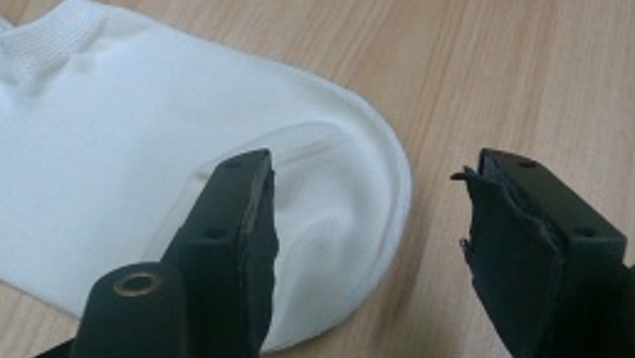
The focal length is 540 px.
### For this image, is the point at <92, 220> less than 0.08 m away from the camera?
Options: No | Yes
No

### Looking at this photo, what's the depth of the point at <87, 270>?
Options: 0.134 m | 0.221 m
0.134 m

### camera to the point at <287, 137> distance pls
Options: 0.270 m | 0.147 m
0.147 m

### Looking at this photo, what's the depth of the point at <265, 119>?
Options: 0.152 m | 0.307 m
0.152 m

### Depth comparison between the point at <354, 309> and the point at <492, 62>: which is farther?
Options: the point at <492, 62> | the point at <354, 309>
the point at <492, 62>

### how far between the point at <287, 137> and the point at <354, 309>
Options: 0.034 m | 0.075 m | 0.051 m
0.051 m

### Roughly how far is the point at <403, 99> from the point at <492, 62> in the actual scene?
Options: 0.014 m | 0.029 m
0.029 m

